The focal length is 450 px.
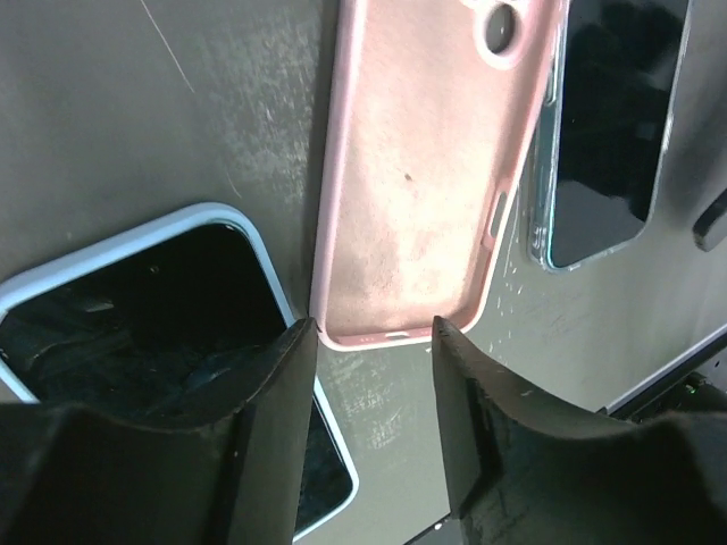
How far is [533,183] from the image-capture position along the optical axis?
0.637 feet

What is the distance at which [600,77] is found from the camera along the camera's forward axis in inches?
6.92

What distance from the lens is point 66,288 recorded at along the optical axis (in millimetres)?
114

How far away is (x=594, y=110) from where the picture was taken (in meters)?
0.181

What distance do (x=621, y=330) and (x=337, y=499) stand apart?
0.210m

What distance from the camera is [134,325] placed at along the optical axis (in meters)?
0.126

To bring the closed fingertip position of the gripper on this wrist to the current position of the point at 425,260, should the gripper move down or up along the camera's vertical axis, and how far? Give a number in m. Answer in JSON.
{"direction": "up", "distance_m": 0.024}

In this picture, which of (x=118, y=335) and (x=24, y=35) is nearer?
(x=24, y=35)

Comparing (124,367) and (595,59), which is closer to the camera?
(124,367)

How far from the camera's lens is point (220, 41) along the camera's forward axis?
11.9cm

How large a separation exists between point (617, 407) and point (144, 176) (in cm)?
34.9

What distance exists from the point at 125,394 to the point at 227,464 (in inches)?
3.43

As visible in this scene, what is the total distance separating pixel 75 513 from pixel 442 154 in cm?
15.0

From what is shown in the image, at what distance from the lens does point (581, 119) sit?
0.180 m

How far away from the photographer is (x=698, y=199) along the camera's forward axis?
270mm

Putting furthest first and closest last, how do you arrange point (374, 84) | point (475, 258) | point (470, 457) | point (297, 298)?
point (475, 258) > point (297, 298) > point (374, 84) > point (470, 457)

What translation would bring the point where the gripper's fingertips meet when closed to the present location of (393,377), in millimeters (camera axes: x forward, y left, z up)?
(53, -10, -28)

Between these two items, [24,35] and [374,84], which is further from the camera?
[374,84]

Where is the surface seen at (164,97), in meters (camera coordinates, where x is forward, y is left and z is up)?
(0.117, 0.055, 0.047)

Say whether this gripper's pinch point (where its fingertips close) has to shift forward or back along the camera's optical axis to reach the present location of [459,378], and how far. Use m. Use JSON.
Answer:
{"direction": "back", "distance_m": 0.051}

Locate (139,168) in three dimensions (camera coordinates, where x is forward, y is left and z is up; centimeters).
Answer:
(12.1, 6.3, 2.9)

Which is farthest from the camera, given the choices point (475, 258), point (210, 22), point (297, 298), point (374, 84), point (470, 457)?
point (475, 258)

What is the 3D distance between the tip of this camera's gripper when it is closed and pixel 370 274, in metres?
0.028

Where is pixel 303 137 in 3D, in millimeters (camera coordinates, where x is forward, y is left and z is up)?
(140, 21, 43)

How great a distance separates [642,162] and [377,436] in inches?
7.17

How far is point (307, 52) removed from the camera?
0.428 feet

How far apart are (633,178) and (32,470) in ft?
0.794
